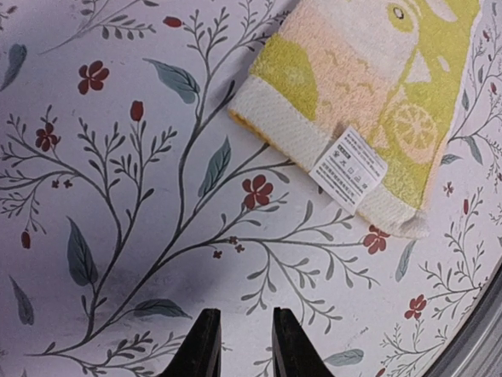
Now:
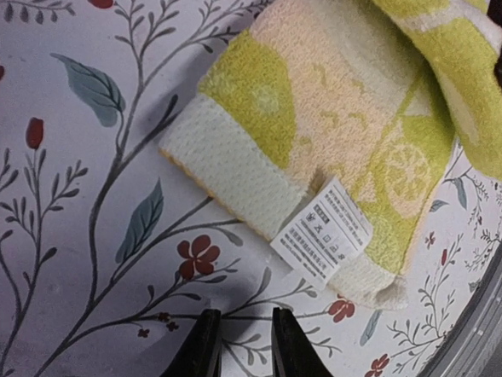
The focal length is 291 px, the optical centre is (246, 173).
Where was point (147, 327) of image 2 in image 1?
[220, 249]
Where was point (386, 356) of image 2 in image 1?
[423, 297]
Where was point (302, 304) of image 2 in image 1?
[339, 234]
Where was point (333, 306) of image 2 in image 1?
[367, 239]
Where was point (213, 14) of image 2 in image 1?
[251, 25]
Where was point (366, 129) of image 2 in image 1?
[374, 94]
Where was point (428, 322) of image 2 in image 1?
[460, 269]
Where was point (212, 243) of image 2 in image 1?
[267, 181]
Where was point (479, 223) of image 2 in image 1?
[499, 179]
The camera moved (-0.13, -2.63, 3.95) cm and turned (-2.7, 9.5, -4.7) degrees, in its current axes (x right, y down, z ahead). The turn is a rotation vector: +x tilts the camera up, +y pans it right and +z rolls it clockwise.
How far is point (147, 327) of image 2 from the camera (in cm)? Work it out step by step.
Same point in image 1: (220, 249)
Lens distortion: too large to triangulate
Estimated depth ≈ 8.7 cm
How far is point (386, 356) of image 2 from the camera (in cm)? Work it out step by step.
Same point in image 1: (423, 297)
Lens distortion: too large to triangulate
Estimated depth ≈ 13.4 cm
